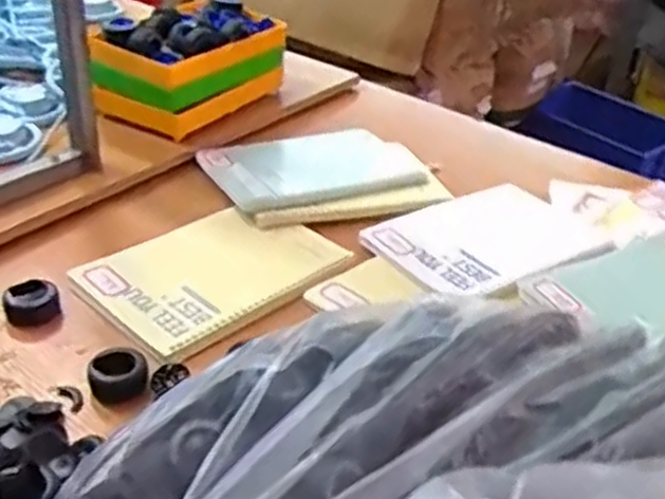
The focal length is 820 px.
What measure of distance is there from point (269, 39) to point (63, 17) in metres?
0.394

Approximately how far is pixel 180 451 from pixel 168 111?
0.577m

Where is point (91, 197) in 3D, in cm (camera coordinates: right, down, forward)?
(-27.3, -5.9, 93.7)

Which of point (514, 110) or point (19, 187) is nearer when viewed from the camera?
point (19, 187)

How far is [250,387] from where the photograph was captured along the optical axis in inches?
21.58

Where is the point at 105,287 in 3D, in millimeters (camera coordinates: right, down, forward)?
(-219, 36, 796)

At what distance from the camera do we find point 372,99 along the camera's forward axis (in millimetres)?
1221

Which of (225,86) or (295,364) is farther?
(225,86)

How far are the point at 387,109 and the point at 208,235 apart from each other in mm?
460

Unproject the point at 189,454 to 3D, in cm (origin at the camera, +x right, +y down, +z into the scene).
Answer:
(-9.4, 13.5, 54.2)

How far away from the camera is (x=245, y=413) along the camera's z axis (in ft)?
1.766

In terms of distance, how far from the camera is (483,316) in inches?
24.12

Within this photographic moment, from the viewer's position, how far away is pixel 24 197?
90.6 centimetres

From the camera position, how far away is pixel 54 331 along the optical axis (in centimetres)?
75.2

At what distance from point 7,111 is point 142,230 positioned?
1.189 feet

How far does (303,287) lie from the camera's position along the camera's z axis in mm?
789

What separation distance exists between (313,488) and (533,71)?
1754 mm

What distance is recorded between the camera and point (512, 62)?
6.658ft

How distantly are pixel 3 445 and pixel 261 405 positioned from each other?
0.743ft

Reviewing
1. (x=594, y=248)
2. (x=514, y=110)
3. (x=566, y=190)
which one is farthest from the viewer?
(x=514, y=110)

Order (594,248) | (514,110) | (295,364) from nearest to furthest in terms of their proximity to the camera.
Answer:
1. (295,364)
2. (594,248)
3. (514,110)

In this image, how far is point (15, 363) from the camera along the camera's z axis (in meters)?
0.711

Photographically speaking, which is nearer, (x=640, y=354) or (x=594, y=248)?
(x=640, y=354)
